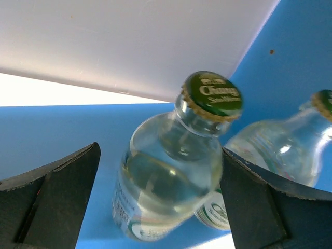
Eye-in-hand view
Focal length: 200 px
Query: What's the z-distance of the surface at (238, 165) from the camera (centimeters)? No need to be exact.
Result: 10 centimetres
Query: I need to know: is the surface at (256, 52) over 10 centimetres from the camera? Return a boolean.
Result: true
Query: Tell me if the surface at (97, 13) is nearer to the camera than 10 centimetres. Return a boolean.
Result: false
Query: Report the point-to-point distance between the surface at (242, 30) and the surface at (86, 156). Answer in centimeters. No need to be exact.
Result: 26 centimetres
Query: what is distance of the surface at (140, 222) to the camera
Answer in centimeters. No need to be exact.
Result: 14 centimetres
